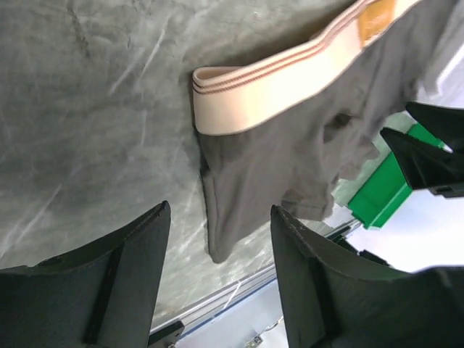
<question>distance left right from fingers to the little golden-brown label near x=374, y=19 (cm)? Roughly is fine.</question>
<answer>right by 10</answer>
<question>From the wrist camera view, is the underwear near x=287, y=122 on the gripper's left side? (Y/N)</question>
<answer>N</answer>
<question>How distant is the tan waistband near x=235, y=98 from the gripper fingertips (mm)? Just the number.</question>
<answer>58</answer>
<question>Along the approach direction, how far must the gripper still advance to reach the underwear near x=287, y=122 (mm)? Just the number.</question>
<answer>93</answer>
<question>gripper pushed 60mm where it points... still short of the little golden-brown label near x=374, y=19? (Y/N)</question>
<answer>Y</answer>
